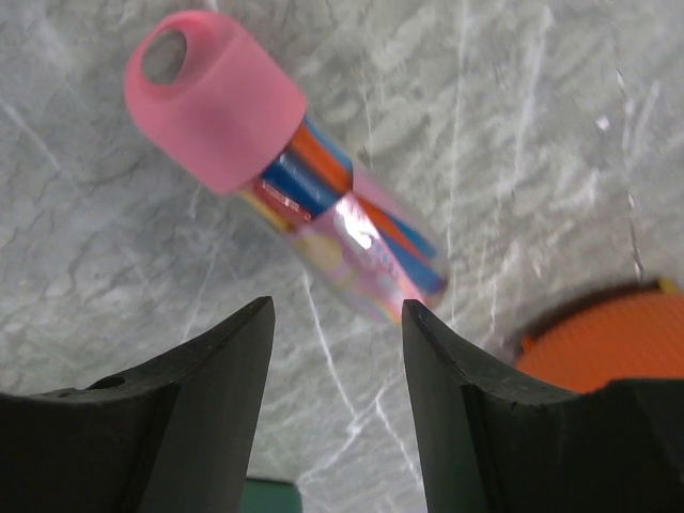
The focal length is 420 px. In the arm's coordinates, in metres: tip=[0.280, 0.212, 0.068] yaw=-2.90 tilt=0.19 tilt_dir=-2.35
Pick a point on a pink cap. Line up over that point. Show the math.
Pink cap: pixel (231, 109)
Where the gripper would land: (331, 283)
Error right in the image ≈ -0.023 m
Error up in the image ≈ 0.069 m
Image right, in the arm's axes = (cos(yaw), sin(yaw)) = (cos(-2.90), sin(-2.90)) = (-0.971, -0.239)
Image up, in the arm's axes = (-sin(yaw), cos(yaw)) = (0.239, -0.971)
Move = error right × image right + error up × image up = -0.023 × (-0.971, -0.239) + 0.069 × (0.239, -0.971) = (0.039, -0.062) m
Goal = tip + move = (0.280, 0.212) + (0.039, -0.062) = (0.319, 0.150) m
Distance to move = √(0.039² + (-0.062)²) = 0.073 m
Lined up before the move (within 0.02 m)? 0.073 ≥ 0.02, so no
